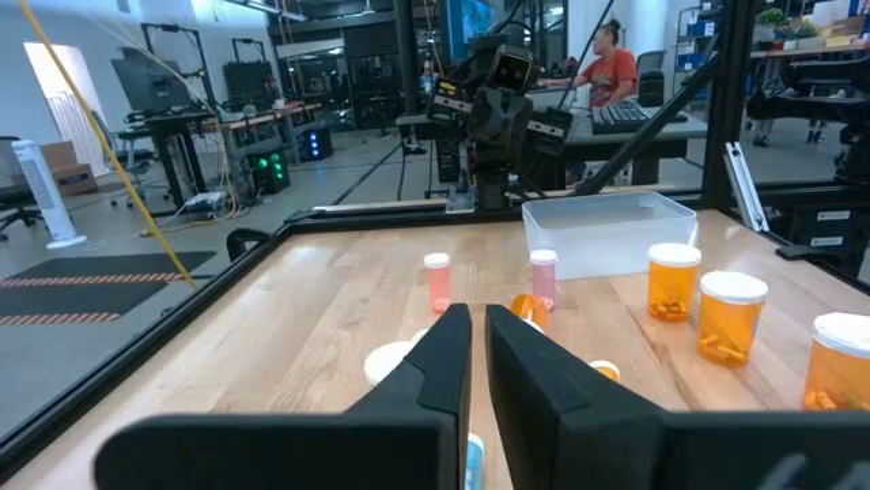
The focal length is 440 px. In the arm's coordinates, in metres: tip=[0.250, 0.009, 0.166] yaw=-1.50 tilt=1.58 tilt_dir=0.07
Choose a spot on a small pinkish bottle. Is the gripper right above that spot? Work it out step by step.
Small pinkish bottle: at (437, 260)
Spot straight below the gripper: below the picture
Offset right in the picture ~ -0.022 m
Offset up in the picture ~ 0.333 m
Picture right, in the arm's axes = (cos(yaw), sin(yaw)) = (cos(-1.50), sin(-1.50)) = (0.071, -0.997)
Picture up, in the arm's axes = (-sin(yaw), cos(yaw)) = (0.997, 0.071)
Move = offset right * picture right + offset up * picture up = -0.022 * (0.071, -0.997) + 0.333 * (0.997, 0.071) = (0.330, 0.046) m
Target = tip + move = (0.250, 0.009) + (0.330, 0.046) = (0.580, 0.055) m
Length of the move = sqrt(0.330**2 + 0.046**2) = 0.333 m
Lined up (within 0.02 m)? 0.333 >= 0.02, so no
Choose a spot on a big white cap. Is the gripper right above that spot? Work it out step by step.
Big white cap: at (732, 286)
Spot straight below the gripper: below the picture
Offset right in the picture ~ 0.210 m
Offset up in the picture ~ 0.216 m
Picture right, in the arm's axes = (cos(yaw), sin(yaw)) = (cos(-1.50), sin(-1.50)) = (0.071, -0.997)
Picture up, in the arm's axes = (-sin(yaw), cos(yaw)) = (0.997, 0.071)
Move = offset right * picture right + offset up * picture up = 0.210 * (0.071, -0.997) + 0.216 * (0.997, 0.071) = (0.230, -0.194) m
Target = tip + move = (0.250, 0.009) + (0.230, -0.194) = (0.480, -0.185) m
Length of the move = sqrt(0.230**2 + (-0.194)**2) = 0.301 m
Lined up (within 0.02 m)? 0.301 >= 0.02, so no
